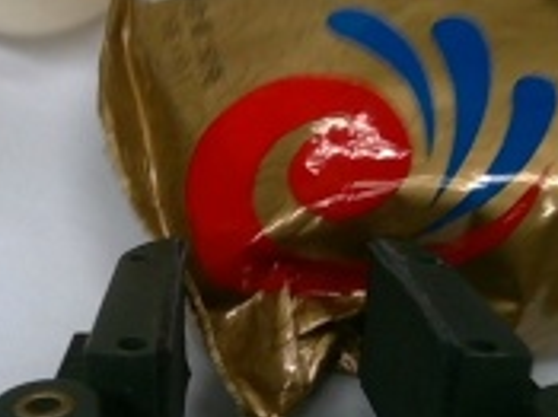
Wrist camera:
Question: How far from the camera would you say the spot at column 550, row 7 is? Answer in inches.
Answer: 4.6

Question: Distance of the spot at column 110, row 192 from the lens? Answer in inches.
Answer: 5.3

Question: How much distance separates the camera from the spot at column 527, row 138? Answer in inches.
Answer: 4.1

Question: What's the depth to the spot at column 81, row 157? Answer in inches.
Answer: 5.5

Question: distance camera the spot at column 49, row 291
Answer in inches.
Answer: 4.9

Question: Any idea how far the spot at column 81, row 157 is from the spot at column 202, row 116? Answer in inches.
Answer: 1.5

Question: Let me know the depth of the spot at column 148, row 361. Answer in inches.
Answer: 2.7

